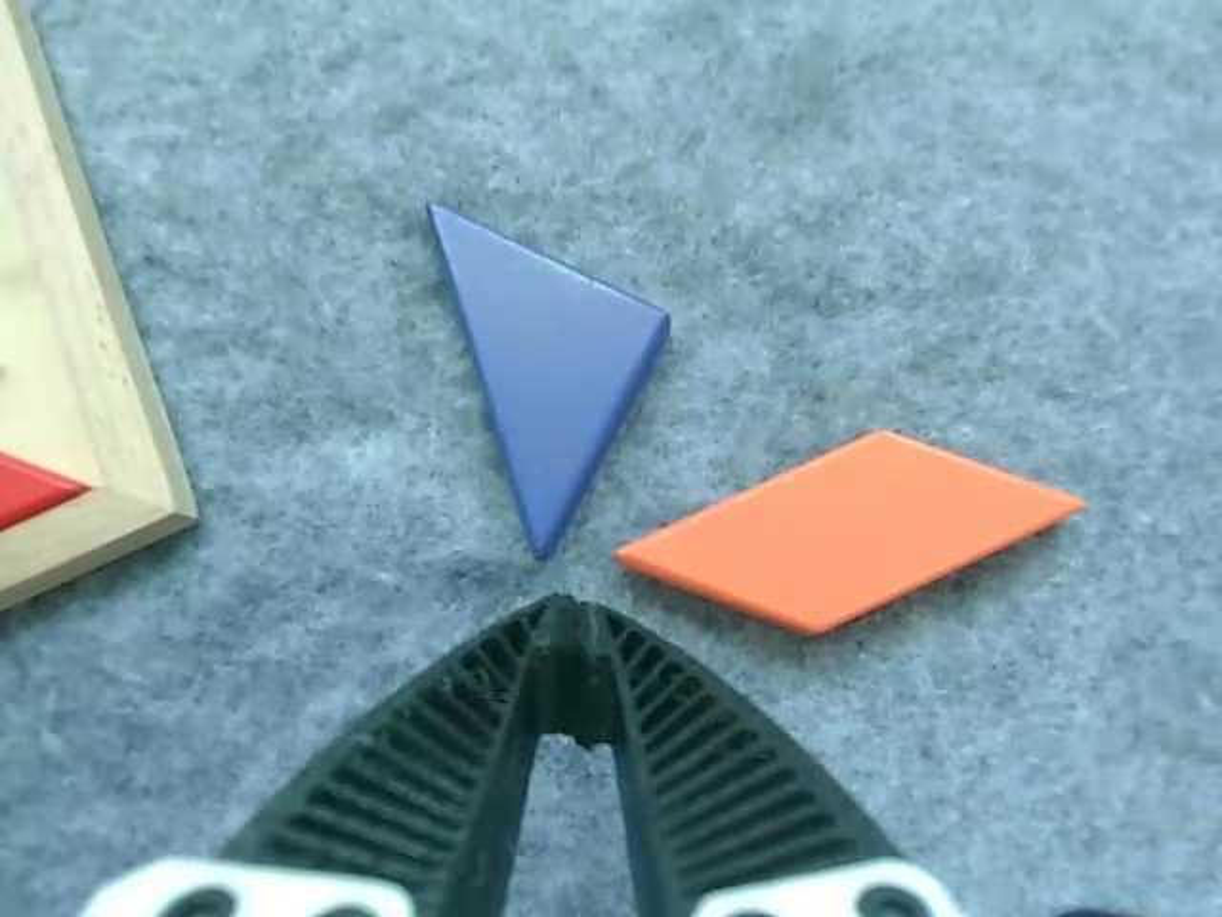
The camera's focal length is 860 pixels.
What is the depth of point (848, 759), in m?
0.136
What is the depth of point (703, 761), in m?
0.094
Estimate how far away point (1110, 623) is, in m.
0.140
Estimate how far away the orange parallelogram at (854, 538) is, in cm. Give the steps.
True size ~ 2.5 cm
Edge pixels: (817, 457), (885, 605)
Size in the image = sqrt((885 - 817)**2 + (605 - 457)**2) = 163 px
Distance = focal length * true size / size in the image = 860 * 2.5 / 163 = 13.2 cm
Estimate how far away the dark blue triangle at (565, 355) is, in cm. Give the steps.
True size ~ 3.3 cm
Edge pixels: (481, 382), (669, 324)
Size in the image = sqrt((669 - 481)**2 + (382 - 324)**2) = 197 px
Distance = focal length * true size / size in the image = 860 * 3.3 / 197 = 14.4 cm
